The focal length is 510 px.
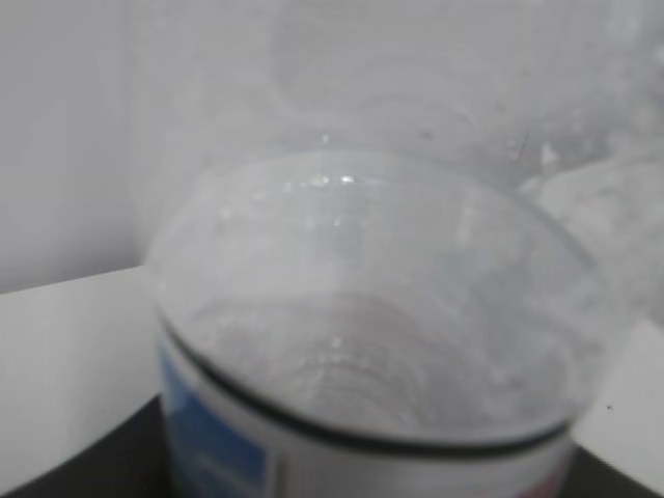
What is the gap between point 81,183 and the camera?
24.2cm

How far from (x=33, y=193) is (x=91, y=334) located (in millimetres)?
70

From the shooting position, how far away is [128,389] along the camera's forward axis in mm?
198

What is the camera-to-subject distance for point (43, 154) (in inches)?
8.94

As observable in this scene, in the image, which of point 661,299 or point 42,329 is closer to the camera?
point 42,329

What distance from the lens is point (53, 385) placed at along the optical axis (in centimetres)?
19.6

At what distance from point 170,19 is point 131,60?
0.085ft

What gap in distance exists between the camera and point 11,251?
0.239 meters

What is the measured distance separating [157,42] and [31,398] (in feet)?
0.515

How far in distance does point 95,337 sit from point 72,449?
0.055 metres

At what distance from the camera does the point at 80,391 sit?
7.68 inches

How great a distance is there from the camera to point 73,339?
0.711 ft

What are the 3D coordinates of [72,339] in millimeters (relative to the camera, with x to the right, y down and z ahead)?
(-109, 45, 217)

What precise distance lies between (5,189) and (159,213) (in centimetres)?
6.8

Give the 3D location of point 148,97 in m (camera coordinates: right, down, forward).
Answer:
(-0.086, -0.064, 0.243)

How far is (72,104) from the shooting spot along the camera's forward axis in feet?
0.735

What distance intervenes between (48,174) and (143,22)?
0.264ft

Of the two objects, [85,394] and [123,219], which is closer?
[85,394]

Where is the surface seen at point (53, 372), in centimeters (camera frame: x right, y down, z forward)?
(-10.8, 5.5, 20.0)

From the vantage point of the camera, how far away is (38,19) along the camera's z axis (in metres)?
0.203

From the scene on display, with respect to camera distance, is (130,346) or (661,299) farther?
(661,299)
